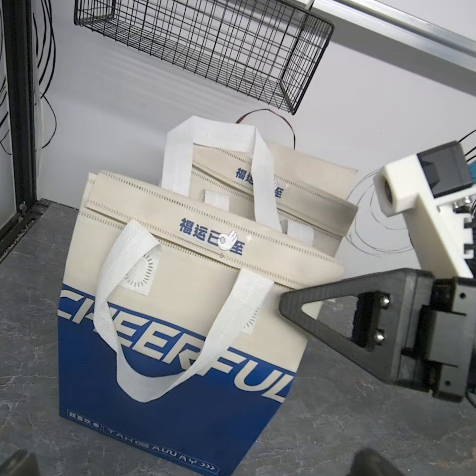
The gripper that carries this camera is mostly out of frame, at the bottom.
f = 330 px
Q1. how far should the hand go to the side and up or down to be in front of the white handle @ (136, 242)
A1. left 3.9 centimeters; up 0.0 centimeters

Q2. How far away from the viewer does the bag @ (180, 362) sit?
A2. 26.6 centimeters

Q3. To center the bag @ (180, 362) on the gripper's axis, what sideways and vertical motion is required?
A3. left 0.9 centimeters; down 9.0 centimeters

